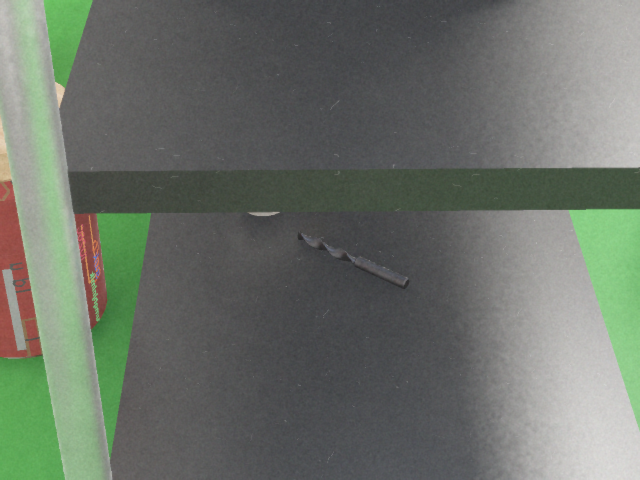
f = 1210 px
[request] Depth of the spot at pixel (38, 194) from the viewer, in millimeters?
[reply] 310 millimeters.
[request] Is the spot at pixel (437, 251) nearer to the point the photo was taken from than the spot at pixel (392, 189)?
[reply] No.
[request] Estimate depth: the spot at pixel (370, 70). Measure in millimeters.
[reply] 359 millimeters.
[request] I'd like to know the distance between the spot at pixel (237, 108) and the spot at pixel (370, 70). Measure in millimeters.
[reply] 45 millimeters.
[request] Give me the depth of the spot at pixel (237, 108). Measure in millimeters.
[reply] 341 millimeters.
[request] Which is nearer to the camera, would you say: the spot at pixel (197, 157) or the spot at pixel (450, 353)?
[reply] The spot at pixel (197, 157).
